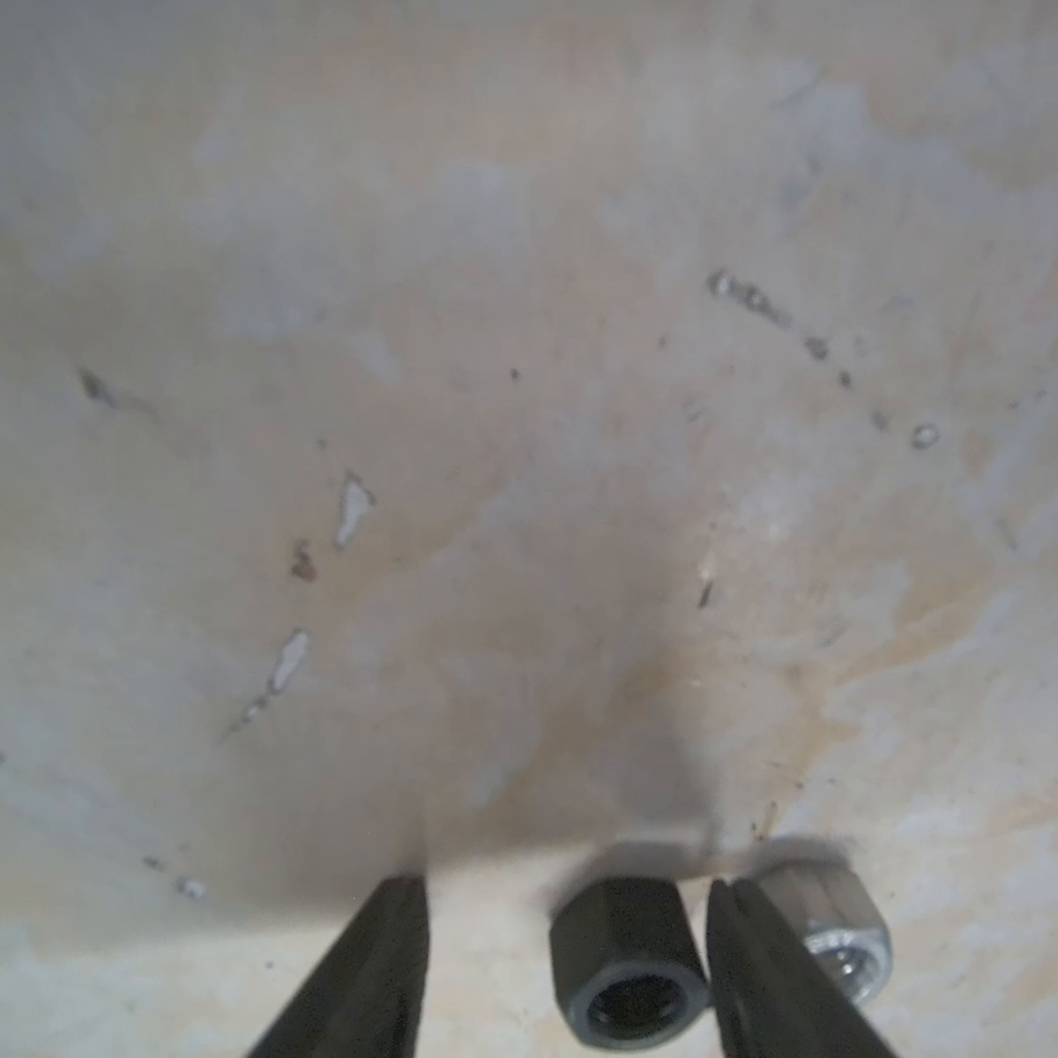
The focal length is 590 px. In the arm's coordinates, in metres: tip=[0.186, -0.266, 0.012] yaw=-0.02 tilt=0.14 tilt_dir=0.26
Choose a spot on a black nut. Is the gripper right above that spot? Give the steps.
Black nut: at (626, 961)
Spot straight below the gripper: (548, 880)
Gap right in the picture ≈ 0.009 m
Gap up in the picture ≈ 0.000 m
Picture right, in the arm's axes = (cos(yaw), sin(yaw)) = (cos(-0.02), sin(-0.02)) = (1.000, -0.020)
Picture up, in the arm's axes = (-sin(yaw), cos(yaw)) = (0.020, 1.000)
Move = gap right × picture right + gap up × picture up = 0.009 × (1.000, -0.020) + 0.000 × (0.020, 1.000) = (0.009, 0.000) m
Target = tip + move = (0.186, -0.266) + (0.009, 0.000) = (0.195, -0.266) m
Distance to move = √(0.009² + 0.000²) = 0.009 m
Lined up (within 0.02 m)? 0.009 < 0.02, so yes
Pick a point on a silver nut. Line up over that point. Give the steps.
Silver nut: at (844, 933)
Spot straight below the gripper: (548, 880)
Gap right in the picture ≈ 0.047 m
Gap up in the picture ≈ -0.007 m
Picture right, in the arm's axes = (cos(yaw), sin(yaw)) = (cos(-0.02), sin(-0.02)) = (1.000, -0.020)
Picture up, in the arm's axes = (-sin(yaw), cos(yaw)) = (0.020, 1.000)
Move = gap right × picture right + gap up × picture up = 0.047 × (1.000, -0.020) + (-0.007) × (0.020, 1.000) = (0.047, -0.008) m
Target = tip + move = (0.186, -0.266) + (0.047, -0.008) = (0.233, -0.274) m
Distance to move = √(0.047² + (-0.008)²) = 0.048 m
Lined up before the move (within 0.02 m)? 0.048 ≥ 0.02, so no
